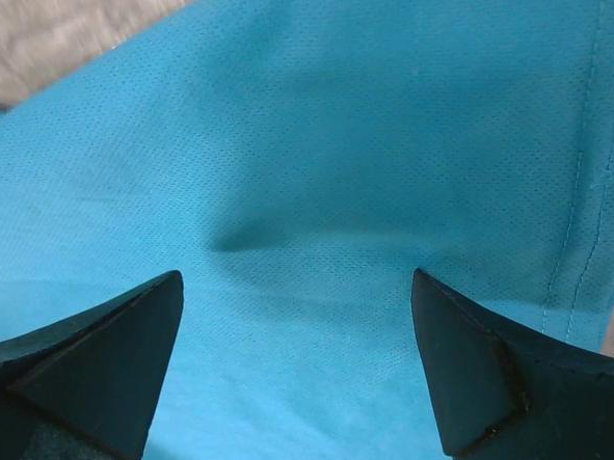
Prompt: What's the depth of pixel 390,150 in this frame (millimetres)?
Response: 127 millimetres

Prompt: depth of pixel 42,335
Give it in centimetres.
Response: 8.7 centimetres

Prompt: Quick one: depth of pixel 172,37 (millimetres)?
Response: 125 millimetres

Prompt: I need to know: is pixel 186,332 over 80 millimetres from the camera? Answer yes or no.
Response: Yes

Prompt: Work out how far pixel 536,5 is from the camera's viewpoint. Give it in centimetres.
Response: 9.9 centimetres

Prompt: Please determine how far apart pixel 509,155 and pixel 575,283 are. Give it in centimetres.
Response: 5.3 centimetres

